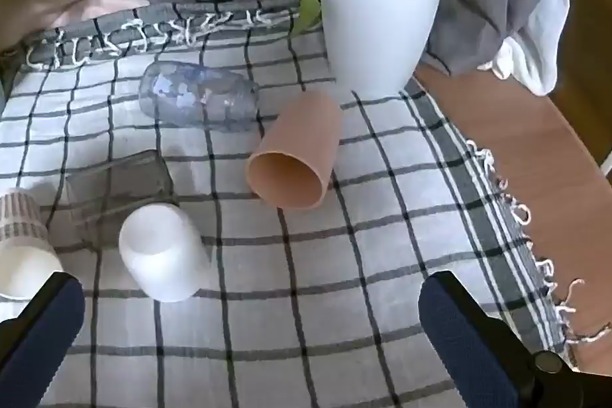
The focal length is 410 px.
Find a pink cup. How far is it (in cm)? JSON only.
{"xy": [309, 134], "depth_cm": 36.0}
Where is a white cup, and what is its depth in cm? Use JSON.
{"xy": [162, 251], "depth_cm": 29.2}
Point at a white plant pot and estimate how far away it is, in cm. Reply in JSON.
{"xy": [375, 30], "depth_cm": 40.3}
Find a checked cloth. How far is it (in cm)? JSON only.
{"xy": [291, 397], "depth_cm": 26.9}
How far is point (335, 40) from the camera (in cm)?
45.3
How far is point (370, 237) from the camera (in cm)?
35.7
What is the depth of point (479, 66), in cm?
51.3
